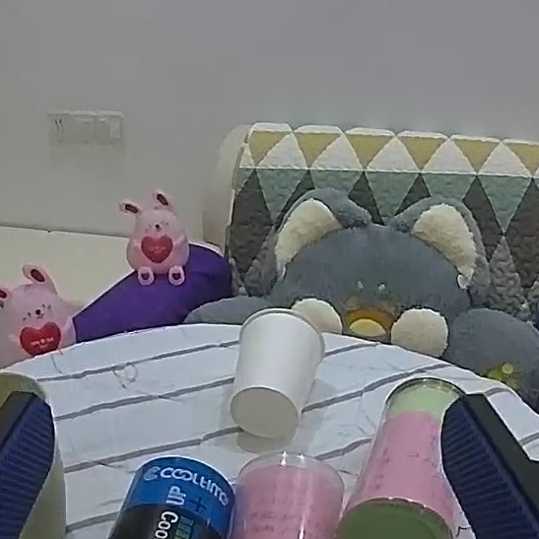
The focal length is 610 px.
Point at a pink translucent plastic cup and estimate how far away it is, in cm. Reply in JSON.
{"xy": [286, 521], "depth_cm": 30.1}
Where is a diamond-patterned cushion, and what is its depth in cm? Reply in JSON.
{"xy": [399, 179], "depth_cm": 114.4}
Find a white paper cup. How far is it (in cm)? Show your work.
Location: (273, 373)
Endpoints: (234, 369), (314, 380)
Apparent span = sqrt((314 - 234)^2 + (380 - 369)^2) = 81 px
True span ≈ 6.2 cm
Depth = focal length * true span / apparent span = 610 * 6.2 / 81 = 46.7 cm
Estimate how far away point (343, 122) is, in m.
1.308
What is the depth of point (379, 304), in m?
0.998
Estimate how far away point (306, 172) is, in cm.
120.4
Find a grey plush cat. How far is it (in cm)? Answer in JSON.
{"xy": [374, 278], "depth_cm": 101.2}
